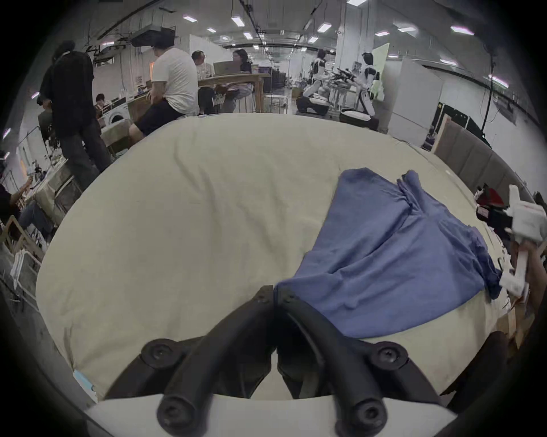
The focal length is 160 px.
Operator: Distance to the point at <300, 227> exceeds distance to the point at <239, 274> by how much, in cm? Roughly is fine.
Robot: 6
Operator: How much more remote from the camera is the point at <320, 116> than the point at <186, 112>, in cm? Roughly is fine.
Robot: 184
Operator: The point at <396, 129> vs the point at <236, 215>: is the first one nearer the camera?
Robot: No.
